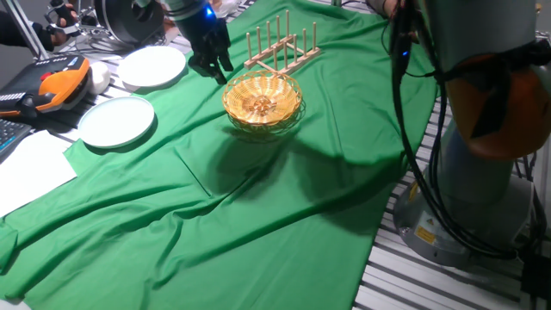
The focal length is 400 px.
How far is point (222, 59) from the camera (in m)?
0.840
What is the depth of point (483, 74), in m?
0.478
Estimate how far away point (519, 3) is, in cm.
45.0
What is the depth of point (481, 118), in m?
0.496
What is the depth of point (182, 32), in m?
0.729
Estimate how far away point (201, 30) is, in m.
0.722
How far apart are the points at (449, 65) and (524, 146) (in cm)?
13.6
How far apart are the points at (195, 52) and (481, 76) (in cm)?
49.0
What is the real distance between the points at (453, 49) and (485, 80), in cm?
5.4
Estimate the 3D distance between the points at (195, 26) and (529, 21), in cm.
51.3
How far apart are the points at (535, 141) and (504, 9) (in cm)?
16.5
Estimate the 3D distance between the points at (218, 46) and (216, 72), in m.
0.055
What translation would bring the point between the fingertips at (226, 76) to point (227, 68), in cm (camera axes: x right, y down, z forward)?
0.1, -1.9, 0.9
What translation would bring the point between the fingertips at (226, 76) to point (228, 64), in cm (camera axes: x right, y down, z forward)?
0.4, -2.5, -0.3
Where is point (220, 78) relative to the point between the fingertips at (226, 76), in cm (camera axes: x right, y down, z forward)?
-0.9, 1.1, -3.1
